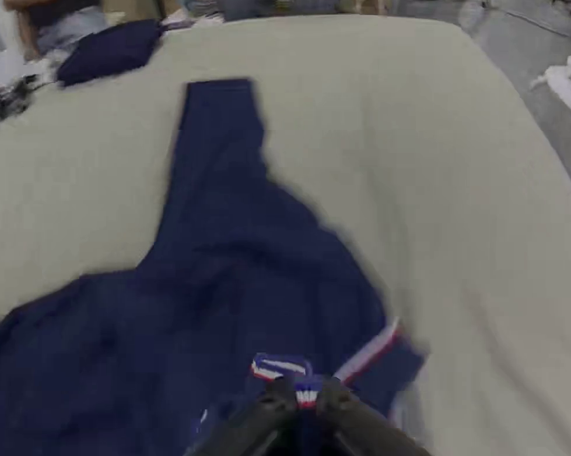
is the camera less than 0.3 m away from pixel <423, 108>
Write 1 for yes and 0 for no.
0
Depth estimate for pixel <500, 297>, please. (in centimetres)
Roughly 27.8 cm
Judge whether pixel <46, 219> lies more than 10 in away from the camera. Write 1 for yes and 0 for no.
1
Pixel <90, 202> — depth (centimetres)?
Roughly 42.6 cm
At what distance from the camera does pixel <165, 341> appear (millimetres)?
Roughly 281 mm
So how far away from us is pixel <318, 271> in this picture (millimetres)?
Roughly 306 mm
